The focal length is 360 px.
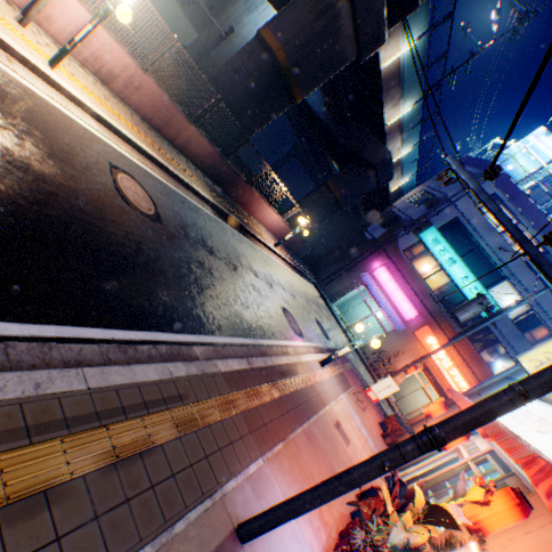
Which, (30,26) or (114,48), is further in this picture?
(114,48)

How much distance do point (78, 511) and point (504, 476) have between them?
9004 mm

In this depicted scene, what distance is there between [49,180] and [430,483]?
1167cm

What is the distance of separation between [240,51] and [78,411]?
14.9 meters

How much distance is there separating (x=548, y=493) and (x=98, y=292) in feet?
23.2

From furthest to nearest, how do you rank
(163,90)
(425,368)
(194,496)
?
(425,368), (163,90), (194,496)

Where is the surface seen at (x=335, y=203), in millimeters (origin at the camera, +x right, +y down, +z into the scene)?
(4407, -5325, 27487)

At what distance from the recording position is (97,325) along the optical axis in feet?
14.2

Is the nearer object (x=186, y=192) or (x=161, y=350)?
(x=161, y=350)

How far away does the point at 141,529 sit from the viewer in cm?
299

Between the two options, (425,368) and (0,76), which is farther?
(425,368)

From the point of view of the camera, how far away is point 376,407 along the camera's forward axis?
60.7 ft

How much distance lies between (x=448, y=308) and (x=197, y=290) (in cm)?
2411

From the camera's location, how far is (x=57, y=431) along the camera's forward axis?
112 inches

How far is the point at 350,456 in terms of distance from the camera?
31.3 ft

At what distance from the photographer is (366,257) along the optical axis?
29.1 metres

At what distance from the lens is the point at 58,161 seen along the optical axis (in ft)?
19.0

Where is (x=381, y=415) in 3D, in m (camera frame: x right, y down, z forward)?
(5.24, 7.02, 18.27)

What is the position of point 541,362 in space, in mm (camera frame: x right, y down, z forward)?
(9930, 3265, 14017)

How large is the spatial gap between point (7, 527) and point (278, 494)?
3.89m

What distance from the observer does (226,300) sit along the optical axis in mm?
8891

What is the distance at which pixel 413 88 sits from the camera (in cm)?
2130

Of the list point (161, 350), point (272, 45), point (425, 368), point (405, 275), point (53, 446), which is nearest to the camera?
point (53, 446)
